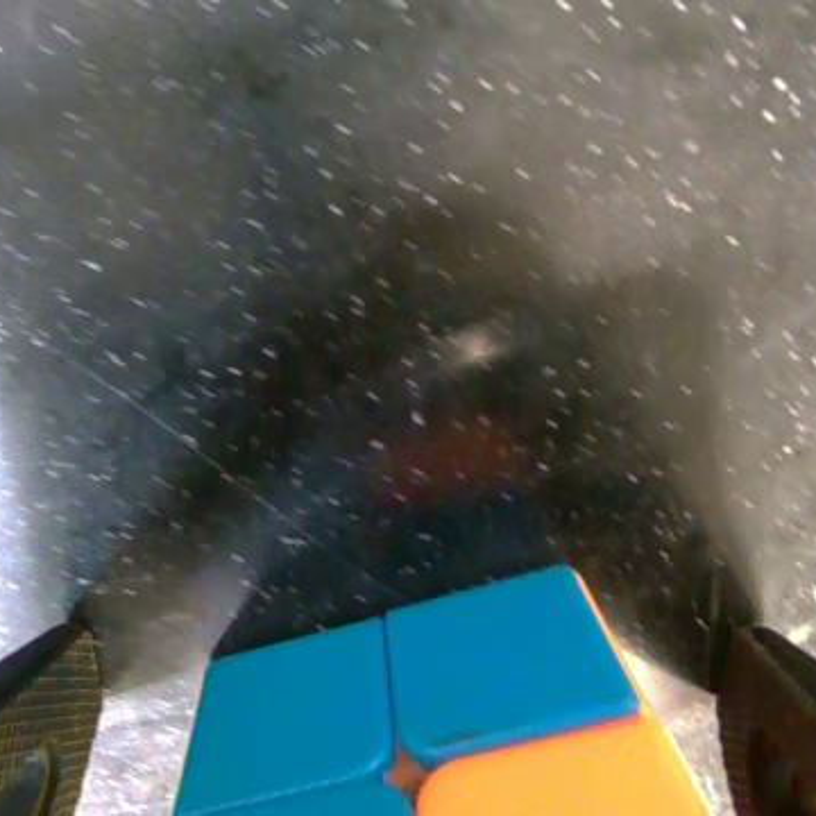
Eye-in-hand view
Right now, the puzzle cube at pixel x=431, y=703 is 0.019 m from the gripper tips.
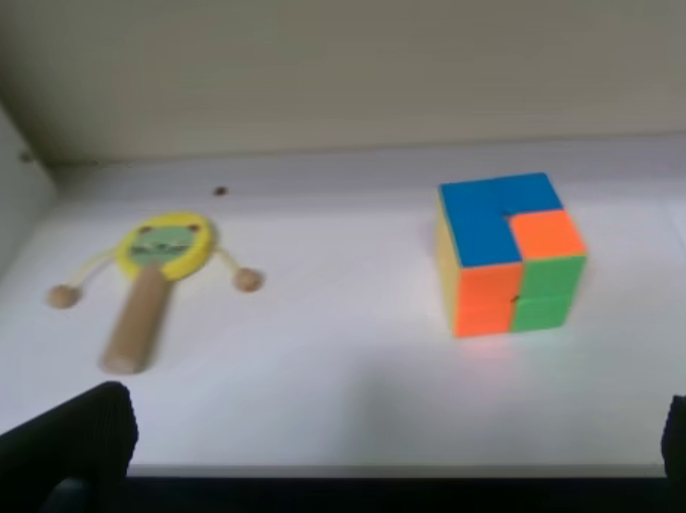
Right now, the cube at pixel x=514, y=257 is 0.117 m from the gripper tips.
